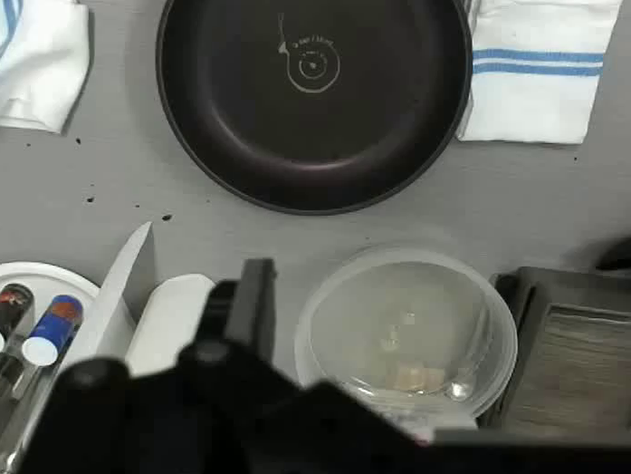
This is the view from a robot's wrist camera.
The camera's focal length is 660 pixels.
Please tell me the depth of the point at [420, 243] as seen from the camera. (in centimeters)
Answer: 78.8
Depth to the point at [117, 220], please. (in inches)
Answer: 31.2
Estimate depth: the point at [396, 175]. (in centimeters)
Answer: 68.5
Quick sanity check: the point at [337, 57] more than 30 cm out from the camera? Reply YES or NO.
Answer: YES
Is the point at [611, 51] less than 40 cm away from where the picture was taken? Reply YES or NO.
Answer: NO
